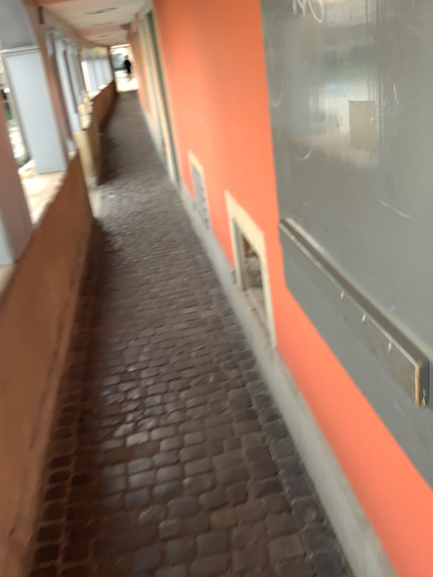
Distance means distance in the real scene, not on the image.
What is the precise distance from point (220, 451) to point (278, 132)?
4.33 feet

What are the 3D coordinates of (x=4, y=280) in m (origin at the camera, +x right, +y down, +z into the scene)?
(-0.86, -0.03, 2.32)

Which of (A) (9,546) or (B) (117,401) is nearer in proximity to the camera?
(A) (9,546)

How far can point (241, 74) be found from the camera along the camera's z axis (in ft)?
6.67

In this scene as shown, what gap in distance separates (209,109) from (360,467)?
2089mm

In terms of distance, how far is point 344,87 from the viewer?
890 millimetres

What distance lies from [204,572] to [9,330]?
1.10 meters

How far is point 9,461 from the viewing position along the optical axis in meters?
1.85

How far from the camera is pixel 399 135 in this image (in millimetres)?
734

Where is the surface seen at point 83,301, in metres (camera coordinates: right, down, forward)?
(-0.90, 0.09, 3.85)

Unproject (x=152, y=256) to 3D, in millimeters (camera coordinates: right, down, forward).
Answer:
(-516, -257, 4537)

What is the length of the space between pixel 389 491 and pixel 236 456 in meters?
1.01

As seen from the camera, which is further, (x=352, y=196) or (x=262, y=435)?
(x=262, y=435)

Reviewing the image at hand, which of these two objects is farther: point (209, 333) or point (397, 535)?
point (209, 333)

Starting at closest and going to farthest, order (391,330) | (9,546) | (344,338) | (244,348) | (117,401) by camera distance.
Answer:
(391,330) → (344,338) → (9,546) → (117,401) → (244,348)

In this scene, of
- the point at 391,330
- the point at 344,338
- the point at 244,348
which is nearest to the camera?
the point at 391,330

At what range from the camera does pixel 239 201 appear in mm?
2692

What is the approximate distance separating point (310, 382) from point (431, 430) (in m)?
1.13

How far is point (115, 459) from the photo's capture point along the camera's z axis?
2311 millimetres

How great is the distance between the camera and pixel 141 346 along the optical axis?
318cm

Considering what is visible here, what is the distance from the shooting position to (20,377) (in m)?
2.13

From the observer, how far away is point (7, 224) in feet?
8.53

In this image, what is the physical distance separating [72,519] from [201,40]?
227 cm
